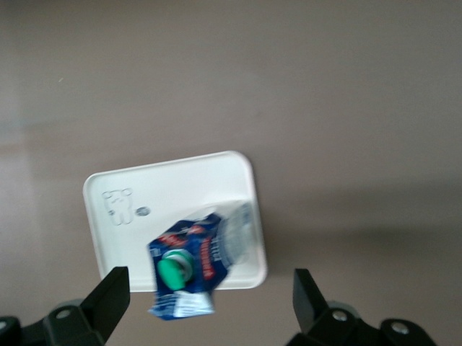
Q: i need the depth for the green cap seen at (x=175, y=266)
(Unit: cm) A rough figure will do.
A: It's 26cm away.
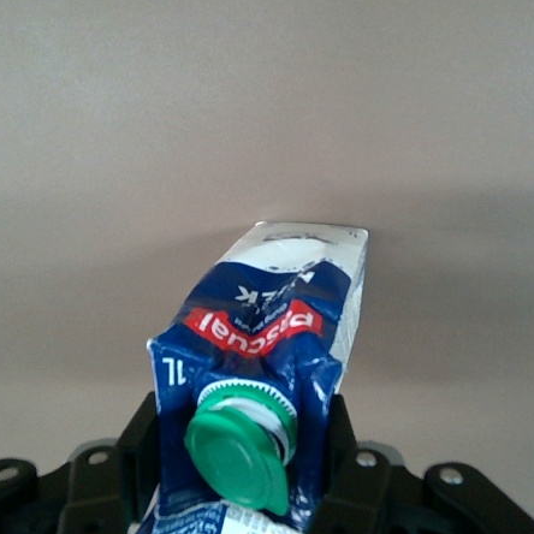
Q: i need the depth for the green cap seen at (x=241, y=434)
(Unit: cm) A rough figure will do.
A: It's 12cm away.
